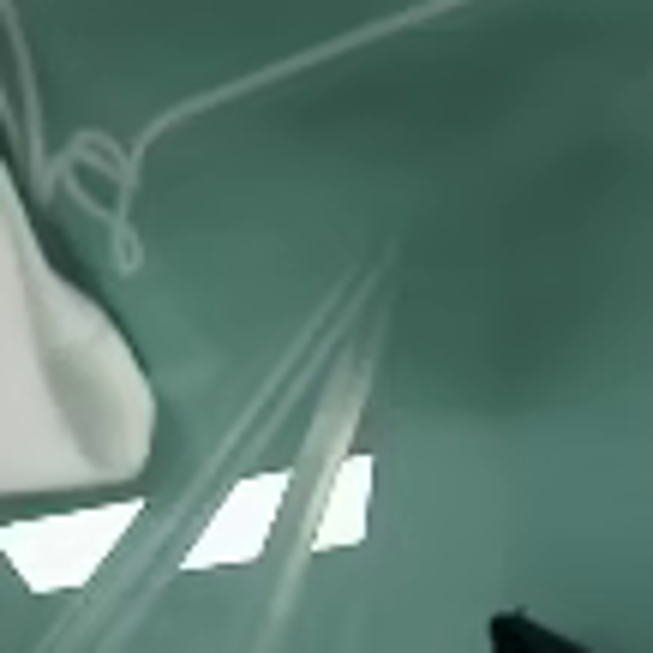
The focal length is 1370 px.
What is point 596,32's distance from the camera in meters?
0.159

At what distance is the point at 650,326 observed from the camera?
0.587ft

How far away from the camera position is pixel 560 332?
0.185m

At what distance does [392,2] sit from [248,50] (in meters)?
0.021

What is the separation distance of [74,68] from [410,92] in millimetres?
48

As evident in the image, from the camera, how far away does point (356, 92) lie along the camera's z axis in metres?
0.175

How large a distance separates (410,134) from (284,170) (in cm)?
1.9

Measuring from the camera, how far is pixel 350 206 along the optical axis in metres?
0.185

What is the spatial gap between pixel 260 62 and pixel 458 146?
0.027 meters

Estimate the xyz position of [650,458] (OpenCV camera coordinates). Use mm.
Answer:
(44, 18, 191)

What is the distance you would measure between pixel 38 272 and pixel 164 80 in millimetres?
42

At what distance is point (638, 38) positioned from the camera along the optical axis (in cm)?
15.8

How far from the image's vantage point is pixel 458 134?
6.81 inches

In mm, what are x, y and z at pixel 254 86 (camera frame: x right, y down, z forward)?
(-9, -31, 179)

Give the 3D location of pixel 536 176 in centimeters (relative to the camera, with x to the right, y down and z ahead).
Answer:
(2.6, -1.8, 17.3)

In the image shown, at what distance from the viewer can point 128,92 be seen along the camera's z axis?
0.187m

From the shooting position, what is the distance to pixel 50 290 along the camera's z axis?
0.211 meters

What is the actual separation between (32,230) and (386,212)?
0.058 meters
